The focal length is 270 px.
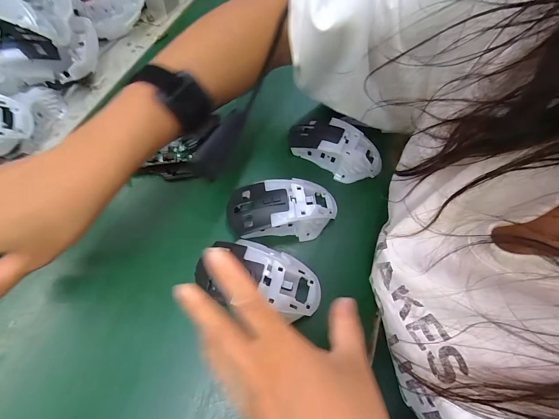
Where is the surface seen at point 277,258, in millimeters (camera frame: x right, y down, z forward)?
(-1, 45, 249)

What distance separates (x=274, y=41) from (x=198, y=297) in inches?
9.23

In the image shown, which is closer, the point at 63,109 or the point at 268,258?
the point at 268,258

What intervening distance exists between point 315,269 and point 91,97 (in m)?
0.367

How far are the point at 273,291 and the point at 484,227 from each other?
0.157 metres

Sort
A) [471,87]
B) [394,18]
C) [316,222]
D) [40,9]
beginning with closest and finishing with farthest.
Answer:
[471,87] < [394,18] < [316,222] < [40,9]

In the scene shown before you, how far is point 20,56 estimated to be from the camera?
0.996 ft

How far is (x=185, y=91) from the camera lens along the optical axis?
0.684 ft

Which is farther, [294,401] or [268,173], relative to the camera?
[268,173]

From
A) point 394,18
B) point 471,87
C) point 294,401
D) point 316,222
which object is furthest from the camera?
point 316,222

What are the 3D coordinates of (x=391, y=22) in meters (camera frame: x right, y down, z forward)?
(0.082, -0.137, 0.201)

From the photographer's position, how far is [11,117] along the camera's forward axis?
0.294 meters

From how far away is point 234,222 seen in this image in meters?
0.274

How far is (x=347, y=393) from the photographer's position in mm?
145

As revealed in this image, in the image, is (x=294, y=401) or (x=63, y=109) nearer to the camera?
(x=294, y=401)

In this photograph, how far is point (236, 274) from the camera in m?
0.172

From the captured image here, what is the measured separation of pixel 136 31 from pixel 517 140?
49.6 centimetres

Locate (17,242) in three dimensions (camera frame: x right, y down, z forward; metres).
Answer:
(-0.160, 0.020, 0.167)

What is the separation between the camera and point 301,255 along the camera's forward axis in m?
0.324

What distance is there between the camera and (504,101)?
6.38 inches

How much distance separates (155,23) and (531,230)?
0.537m

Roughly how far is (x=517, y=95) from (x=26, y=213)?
0.296 meters

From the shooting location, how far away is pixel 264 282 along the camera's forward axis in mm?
237
